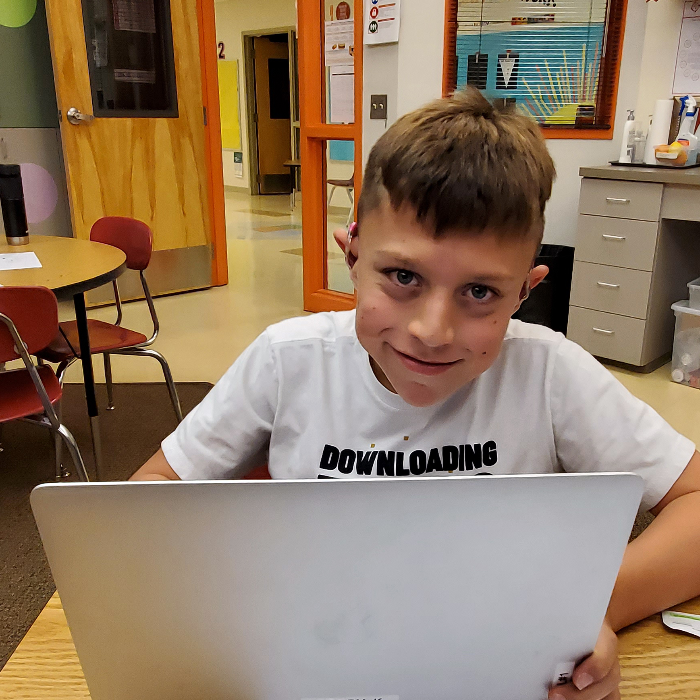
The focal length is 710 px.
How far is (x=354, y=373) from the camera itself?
0.85 meters

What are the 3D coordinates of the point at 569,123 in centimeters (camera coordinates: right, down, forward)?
(113, -116, 369)

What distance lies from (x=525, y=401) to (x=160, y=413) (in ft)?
7.20

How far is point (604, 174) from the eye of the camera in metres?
3.13

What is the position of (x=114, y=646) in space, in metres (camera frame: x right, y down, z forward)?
(-0.15, 0.19, 0.44)

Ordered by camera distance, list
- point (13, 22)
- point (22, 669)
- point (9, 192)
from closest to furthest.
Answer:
point (22, 669) < point (9, 192) < point (13, 22)

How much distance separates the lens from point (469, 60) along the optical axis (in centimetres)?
379

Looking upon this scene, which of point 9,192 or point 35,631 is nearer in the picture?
point 35,631

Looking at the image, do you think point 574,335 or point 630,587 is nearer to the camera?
point 630,587

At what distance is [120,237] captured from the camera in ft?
8.62

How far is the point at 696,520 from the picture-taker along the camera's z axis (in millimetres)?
705

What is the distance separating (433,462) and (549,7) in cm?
343

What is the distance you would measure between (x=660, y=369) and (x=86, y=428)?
100 inches

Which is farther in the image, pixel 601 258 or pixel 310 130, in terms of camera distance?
pixel 310 130

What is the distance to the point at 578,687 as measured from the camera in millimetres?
483

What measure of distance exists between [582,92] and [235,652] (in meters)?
3.73

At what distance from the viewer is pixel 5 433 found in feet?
8.62

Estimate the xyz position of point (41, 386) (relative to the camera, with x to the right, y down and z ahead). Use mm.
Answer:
(-754, 91, 1727)

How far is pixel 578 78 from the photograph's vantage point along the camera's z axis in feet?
11.9

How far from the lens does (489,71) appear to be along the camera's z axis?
381 centimetres

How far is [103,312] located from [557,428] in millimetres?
3790

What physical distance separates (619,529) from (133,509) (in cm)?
29

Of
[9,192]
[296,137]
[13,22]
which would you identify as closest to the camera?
[9,192]
